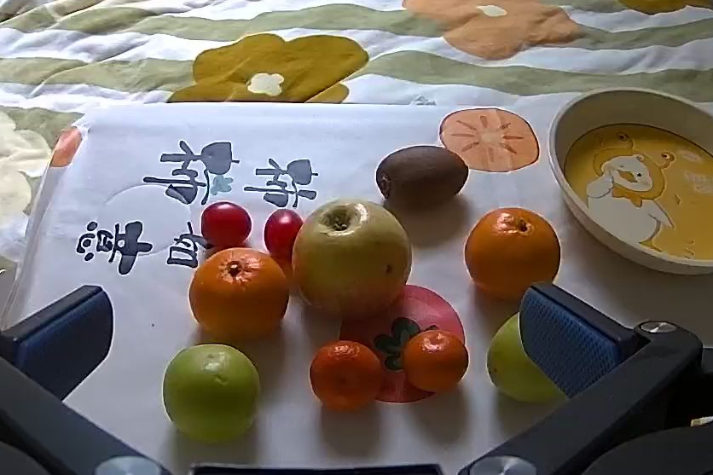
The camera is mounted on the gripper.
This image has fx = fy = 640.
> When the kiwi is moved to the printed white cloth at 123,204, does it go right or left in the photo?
left
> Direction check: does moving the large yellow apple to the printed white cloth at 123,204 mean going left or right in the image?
left
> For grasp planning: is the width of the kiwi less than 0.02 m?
no
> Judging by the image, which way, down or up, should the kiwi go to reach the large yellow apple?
down
